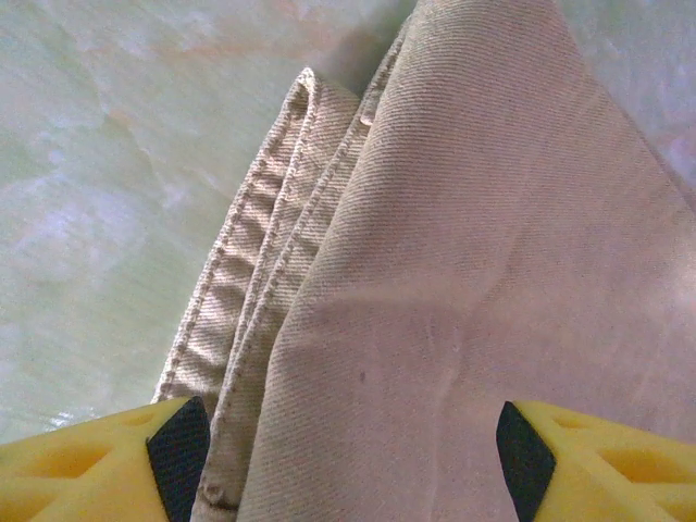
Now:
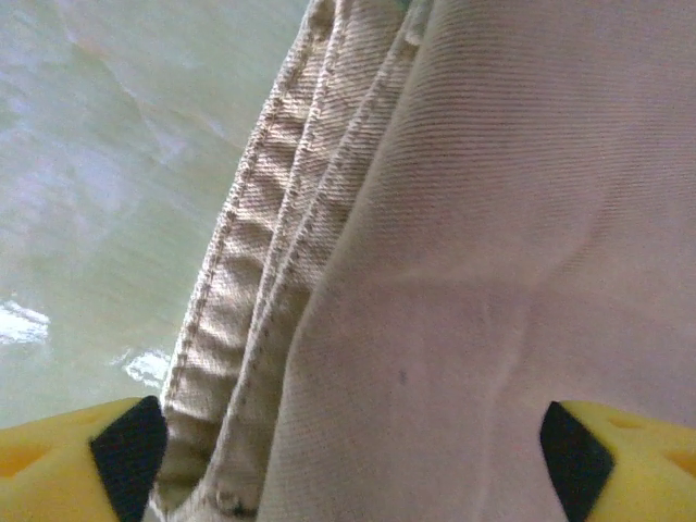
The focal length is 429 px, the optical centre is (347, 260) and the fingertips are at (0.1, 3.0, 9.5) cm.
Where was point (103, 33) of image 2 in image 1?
[129, 106]
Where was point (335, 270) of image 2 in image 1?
[309, 287]
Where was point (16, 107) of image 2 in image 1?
[54, 159]
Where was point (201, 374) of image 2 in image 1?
[186, 390]
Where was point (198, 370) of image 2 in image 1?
[184, 386]
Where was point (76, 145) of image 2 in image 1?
[98, 190]
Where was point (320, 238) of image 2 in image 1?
[294, 268]
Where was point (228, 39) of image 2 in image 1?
[225, 116]
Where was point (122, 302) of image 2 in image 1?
[121, 324]
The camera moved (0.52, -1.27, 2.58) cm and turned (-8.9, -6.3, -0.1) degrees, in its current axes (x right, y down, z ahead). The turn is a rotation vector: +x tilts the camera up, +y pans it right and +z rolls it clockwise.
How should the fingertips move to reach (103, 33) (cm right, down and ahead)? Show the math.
In image 1: (129, 106)
Lens distortion: small
Corrected for the turn = (129, 106) rotated by (8.9, 6.3, 0.1) degrees = (173, 35)
Disparity in x = 173 - 103 = 70 px
Pixels from centre = 173 - 347 = -174 px
Depth = (focal length * move right - pixels from centre * move ahead) / disparity = (429 * 0.52 - (-174) * 2.58) / 70 = (223.08 - (-448.92)) / 70 = 672 / 70 = 9.6 cm
Right of the camera = (x - centre x) * depth / focal length = (103 - 347) * 9.6 / 429 = -5.5 cm
Down from the camera = (y - centre y) * depth / focal length = (33 - 260) * 9.6 / 429 = -5.1 cm
From the fingertips = (right, down, depth) - fingertips = (-5.5, -5.1, 9.6) - (0.1, 3.0, 9.5) = (-5.6, -8.1, 0.1) cm
Is that point where the fingertips would close? no
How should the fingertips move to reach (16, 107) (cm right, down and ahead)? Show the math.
In image 1: (54, 159)
Lens distortion: small
Corrected for the turn = (54, 159) rotated by (8.9, 6.3, 0.1) degrees = (107, 94)
Disparity in x = 107 - 16 = 91 px
Pixels from centre = 107 - 347 = -240 px
Depth = (focal length * move right - pixels from centre * move ahead) / disparity = (429 * 0.52 - (-240) * 2.58) / 91 = (223.08 - (-619.2)) / 91 = 842.28 / 91 = 9.3 cm
Right of the camera = (x - centre x) * depth / focal length = (16 - 347) * 9.3 / 429 = -7.2 cm
Down from the camera = (y - centre y) * depth / focal length = (107 - 260) * 9.3 / 429 = -3.3 cm
From the fingertips = (right, down, depth) - fingertips = (-7.2, -3.3, 9.3) - (0.1, 3.0, 9.5) = (-7.3, -6.3, -0.2) cm
Is that point where the fingertips would close? no
